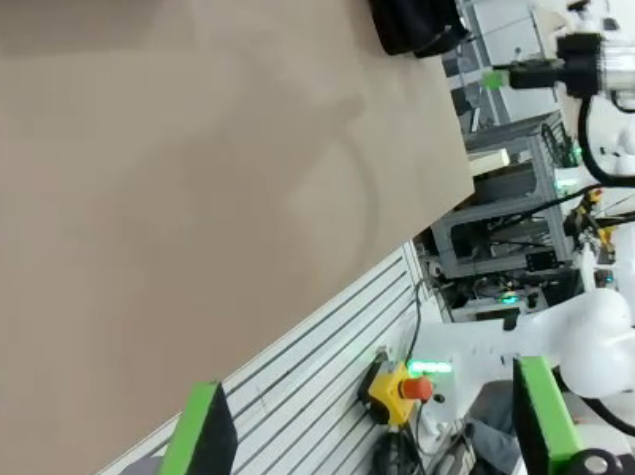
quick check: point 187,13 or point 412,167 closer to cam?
Point 187,13
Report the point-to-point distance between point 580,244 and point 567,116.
61 centimeters
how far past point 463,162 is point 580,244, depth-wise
145 centimeters
